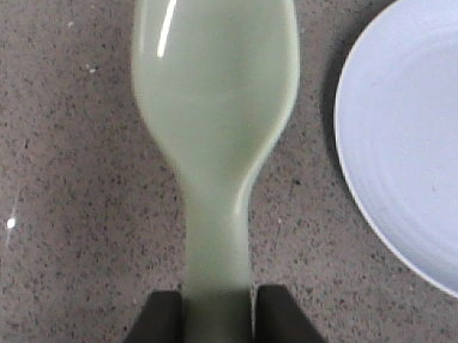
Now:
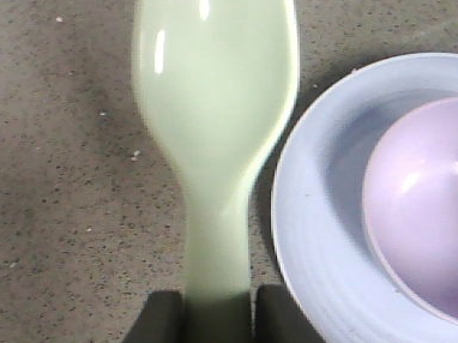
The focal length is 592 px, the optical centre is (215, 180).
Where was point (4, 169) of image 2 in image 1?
out of view
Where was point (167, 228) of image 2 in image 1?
hidden
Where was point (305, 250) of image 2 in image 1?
[360, 124]
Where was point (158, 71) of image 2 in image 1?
moved
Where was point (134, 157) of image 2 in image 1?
hidden
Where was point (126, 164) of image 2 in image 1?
hidden
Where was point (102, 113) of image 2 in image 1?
out of view
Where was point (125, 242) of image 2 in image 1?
hidden
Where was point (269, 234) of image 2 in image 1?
[329, 108]
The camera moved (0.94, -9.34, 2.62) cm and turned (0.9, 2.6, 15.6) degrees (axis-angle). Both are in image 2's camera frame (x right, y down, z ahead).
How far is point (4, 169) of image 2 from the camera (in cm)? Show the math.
Same point in image 1: out of view, so can't triangulate
Depth by eye ≈ 39.0 cm
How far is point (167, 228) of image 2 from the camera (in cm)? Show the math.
Same point in image 1: hidden, so can't triangulate
Depth by eye ≈ 37.9 cm
